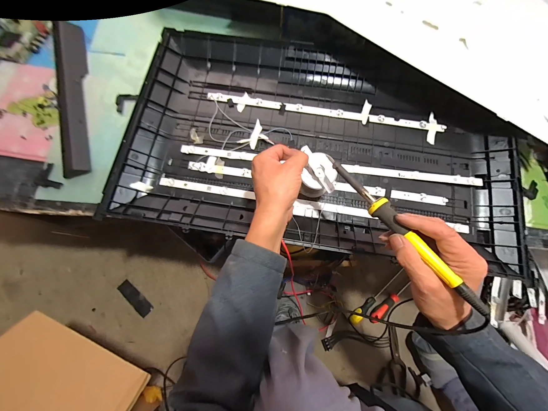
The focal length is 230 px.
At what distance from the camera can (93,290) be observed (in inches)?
25.13

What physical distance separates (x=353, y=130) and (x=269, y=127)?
0.572 feet

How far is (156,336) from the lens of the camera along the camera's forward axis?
61.2 cm

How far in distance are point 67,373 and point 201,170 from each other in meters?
0.374

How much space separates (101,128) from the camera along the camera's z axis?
0.458 meters

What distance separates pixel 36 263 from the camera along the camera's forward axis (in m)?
0.658

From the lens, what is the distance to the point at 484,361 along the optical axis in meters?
0.250

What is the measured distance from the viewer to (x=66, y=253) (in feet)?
2.201

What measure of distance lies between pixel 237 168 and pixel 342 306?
50.6 centimetres

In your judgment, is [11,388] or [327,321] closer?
[11,388]

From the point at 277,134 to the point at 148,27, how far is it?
0.420 meters

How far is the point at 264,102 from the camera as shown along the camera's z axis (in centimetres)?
48.5

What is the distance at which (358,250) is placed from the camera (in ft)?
1.257

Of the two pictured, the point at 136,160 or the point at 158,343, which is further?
the point at 158,343

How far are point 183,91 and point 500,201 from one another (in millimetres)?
652

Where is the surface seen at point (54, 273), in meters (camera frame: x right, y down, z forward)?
(-0.627, 0.194, 0.656)

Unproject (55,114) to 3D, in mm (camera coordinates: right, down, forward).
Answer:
(-443, -184, 465)

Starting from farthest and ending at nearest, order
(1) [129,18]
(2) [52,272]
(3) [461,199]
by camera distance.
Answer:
(2) [52,272]
(1) [129,18]
(3) [461,199]

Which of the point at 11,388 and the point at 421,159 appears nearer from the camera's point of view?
the point at 11,388

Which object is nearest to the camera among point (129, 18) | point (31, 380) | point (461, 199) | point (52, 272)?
point (31, 380)

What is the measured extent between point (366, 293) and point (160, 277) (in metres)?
0.601

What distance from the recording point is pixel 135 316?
61.7cm

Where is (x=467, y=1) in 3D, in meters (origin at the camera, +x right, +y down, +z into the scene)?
(0.429, -0.452, 0.510)
